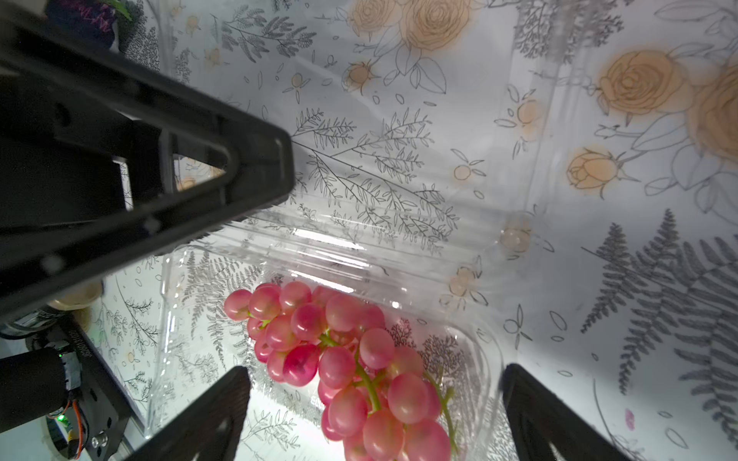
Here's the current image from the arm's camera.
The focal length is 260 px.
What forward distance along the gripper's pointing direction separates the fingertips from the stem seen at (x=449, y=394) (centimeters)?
approx. 2.9 cm
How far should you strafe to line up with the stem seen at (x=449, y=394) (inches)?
1.7 in right
